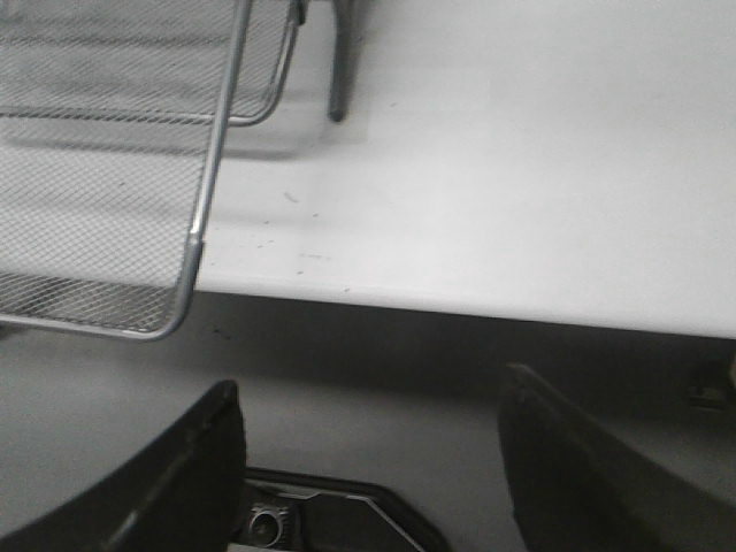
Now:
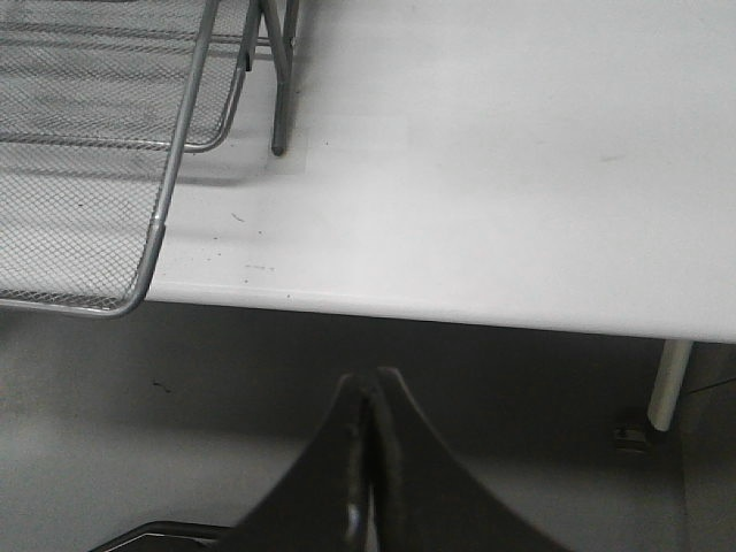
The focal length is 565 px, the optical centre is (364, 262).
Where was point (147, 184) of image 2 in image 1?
[190, 157]
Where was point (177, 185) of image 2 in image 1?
[224, 161]
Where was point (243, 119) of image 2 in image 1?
[298, 76]
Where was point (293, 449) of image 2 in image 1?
[352, 397]
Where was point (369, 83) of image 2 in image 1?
[442, 28]
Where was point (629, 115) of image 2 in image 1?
out of view
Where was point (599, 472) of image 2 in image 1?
[673, 430]
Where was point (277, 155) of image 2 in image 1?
[336, 122]
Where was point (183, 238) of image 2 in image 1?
[232, 223]
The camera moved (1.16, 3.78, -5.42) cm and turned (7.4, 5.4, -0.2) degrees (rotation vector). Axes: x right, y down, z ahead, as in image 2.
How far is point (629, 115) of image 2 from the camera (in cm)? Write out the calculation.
In image 1: out of view, so can't triangulate
Estimated depth: about 42.4 cm
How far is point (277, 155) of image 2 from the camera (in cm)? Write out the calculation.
In image 1: (336, 122)
Lens distortion: small
Without the rotation = (336, 122) rotated by (-7.4, -5.4, 0.2) degrees = (284, 196)
Disparity in y = 196 - 155 = 41 px
Pixels from centre = 196 - 262 = -66 px
Depth = (focal length * move down - pixels from centre * move ahead) / disparity = (565 * 3.78 - (-66) * (-5.42)) / 41 = (2135.7 - 357.72) / 41 = 1777.98 / 41 = 43.4 cm
